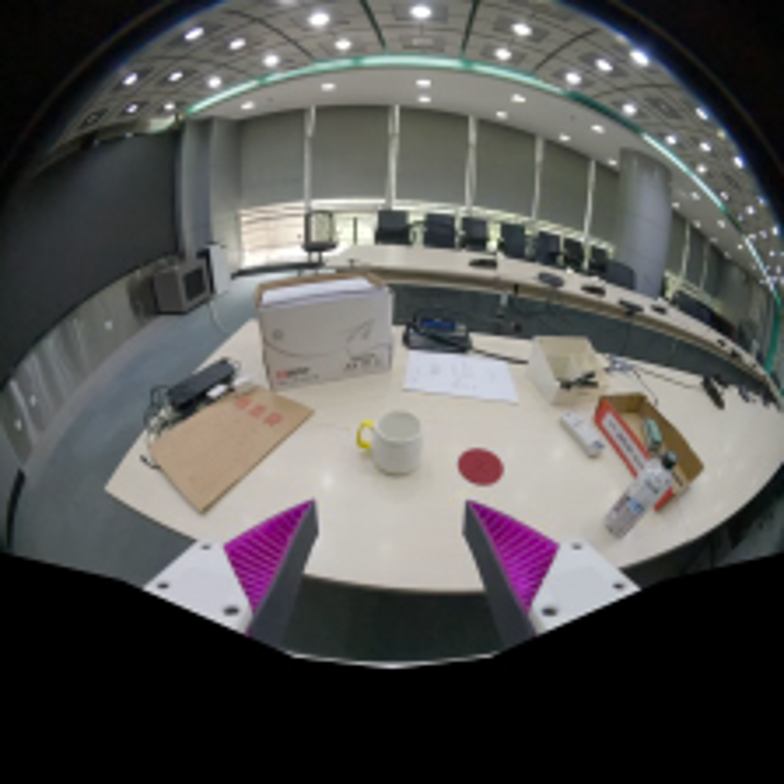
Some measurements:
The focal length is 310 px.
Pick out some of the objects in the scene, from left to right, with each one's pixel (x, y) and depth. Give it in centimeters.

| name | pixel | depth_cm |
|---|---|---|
| black electronic device | [190, 390] | 64.3 |
| white cardboard box | [309, 327] | 65.2 |
| black office chair | [320, 229] | 418.8 |
| black office chair | [393, 225] | 417.4 |
| white mug | [397, 442] | 48.8 |
| white paper sheet | [425, 372] | 81.4 |
| black electronic device | [428, 330] | 94.4 |
| black office chair | [439, 229] | 428.3 |
| black office chair | [474, 236] | 437.8 |
| red round coaster | [481, 467] | 55.4 |
| black office chair | [512, 236] | 428.2 |
| black office chair | [547, 250] | 431.6 |
| white open box | [554, 358] | 76.3 |
| black office chair | [617, 274] | 280.1 |

